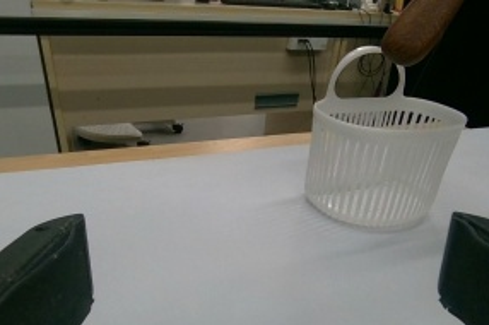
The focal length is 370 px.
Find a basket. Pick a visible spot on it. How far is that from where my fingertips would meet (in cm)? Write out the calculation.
Where the fingertips would meet: at (255, 230), depth ≈ 11.4 cm
Basket: at (383, 137), depth ≈ 28.6 cm
Ahead = object depth - fingertip depth = 28.6 - 11.4 = 17.2 cm
Right of the fingertips ≈ 11.3 cm
Down from the fingertips ≈ -6.0 cm
Distance = sqrt(ahead^2 + right^2 + down^2) = sqrt(17.2^2 + 11.3^2 + (-6.0)^2) = 21.4 cm
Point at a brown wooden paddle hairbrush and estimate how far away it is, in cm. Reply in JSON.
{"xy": [414, 35], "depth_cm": 23.4}
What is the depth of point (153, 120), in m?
1.486
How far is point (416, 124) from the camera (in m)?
0.367
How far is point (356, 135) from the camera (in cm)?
29.4
